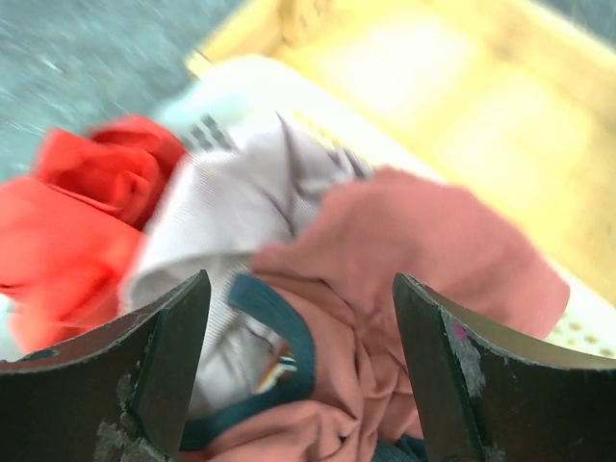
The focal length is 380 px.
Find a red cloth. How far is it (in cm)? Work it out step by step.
Pixel: (73, 217)
Edge pixels: (19, 343), (111, 123)
Apparent span = √((111 − 19)² + (343 − 123)²) = 238 px
Real span ≈ 12.0 cm
Distance from the camera = focal length × real span ÷ apparent span = 380 × 12.0 ÷ 238 = 19.2 cm
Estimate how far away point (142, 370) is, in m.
0.087
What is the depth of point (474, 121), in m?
0.341
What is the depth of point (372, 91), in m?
0.346
